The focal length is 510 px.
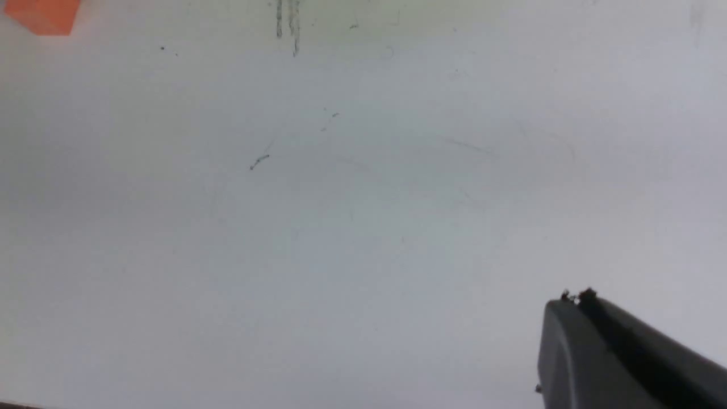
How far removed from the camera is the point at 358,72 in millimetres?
367

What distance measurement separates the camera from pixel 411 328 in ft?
1.01

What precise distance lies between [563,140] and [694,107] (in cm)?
7.6

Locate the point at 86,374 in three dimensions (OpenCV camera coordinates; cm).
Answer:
(-19.6, 10.9, 35.3)

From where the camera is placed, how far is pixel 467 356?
297 mm

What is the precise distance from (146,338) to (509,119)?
281 millimetres

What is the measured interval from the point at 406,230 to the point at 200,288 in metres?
0.14

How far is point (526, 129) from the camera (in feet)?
1.07

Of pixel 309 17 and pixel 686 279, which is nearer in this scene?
pixel 686 279

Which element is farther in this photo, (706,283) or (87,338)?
(87,338)

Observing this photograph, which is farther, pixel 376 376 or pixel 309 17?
pixel 309 17

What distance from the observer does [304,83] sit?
0.38m

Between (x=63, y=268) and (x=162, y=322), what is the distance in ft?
0.32

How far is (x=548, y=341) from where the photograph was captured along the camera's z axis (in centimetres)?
10.1

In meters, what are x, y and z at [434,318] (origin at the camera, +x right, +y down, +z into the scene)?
(0.036, 0.063, 0.307)

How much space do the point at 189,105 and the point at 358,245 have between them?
177mm

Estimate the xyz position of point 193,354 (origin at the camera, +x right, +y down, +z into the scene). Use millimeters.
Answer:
(-118, 92, 337)

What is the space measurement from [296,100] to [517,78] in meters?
0.15

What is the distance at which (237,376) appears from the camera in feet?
1.07

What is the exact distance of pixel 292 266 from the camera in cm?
33.7

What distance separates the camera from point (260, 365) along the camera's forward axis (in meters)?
0.32
